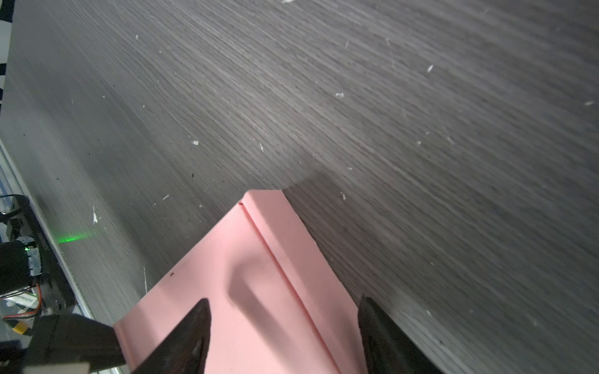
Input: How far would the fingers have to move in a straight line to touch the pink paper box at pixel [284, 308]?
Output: I'd put it at 0.002 meters.
